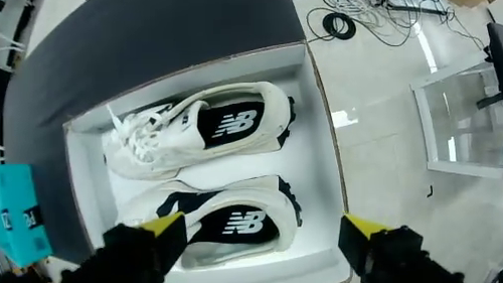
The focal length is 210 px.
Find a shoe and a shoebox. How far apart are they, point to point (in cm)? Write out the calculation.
Shoe: at (242, 118), depth ≈ 26.6 cm
Shoebox: at (312, 266), depth ≈ 24.9 cm
Offset across the image ≈ 22.0 cm
Depth offset = 26.6 - 24.9 = 1.7 cm
Total distance = √(offset across the image² + depth offset²) = √(22.0² + 1.7²) = 22.1 cm
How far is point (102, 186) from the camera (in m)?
0.30
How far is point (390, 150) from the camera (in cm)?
107.4
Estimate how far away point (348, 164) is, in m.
1.08
